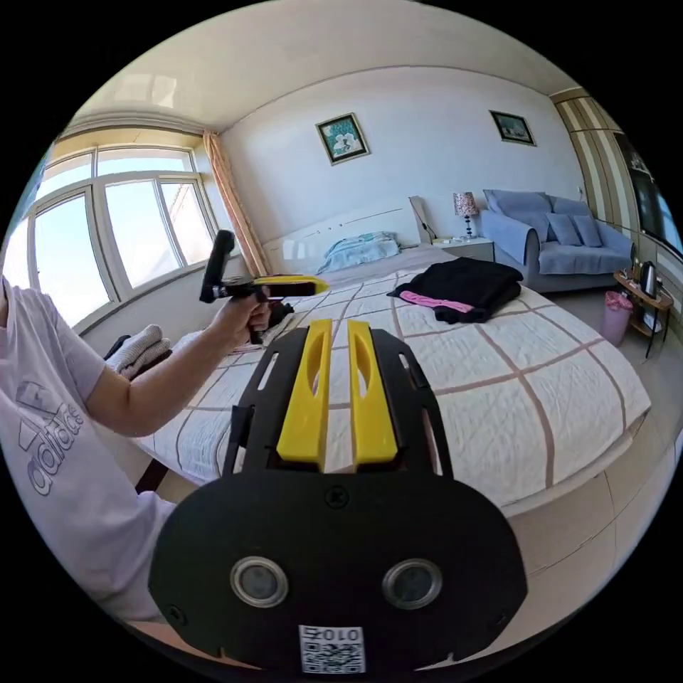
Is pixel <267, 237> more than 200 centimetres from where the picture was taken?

yes

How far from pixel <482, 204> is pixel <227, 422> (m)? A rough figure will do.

About 3.05 metres.

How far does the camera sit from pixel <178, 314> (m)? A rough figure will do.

Estimated at 1.40 metres.

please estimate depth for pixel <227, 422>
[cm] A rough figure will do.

41 centimetres from the camera.

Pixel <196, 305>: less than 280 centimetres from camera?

yes

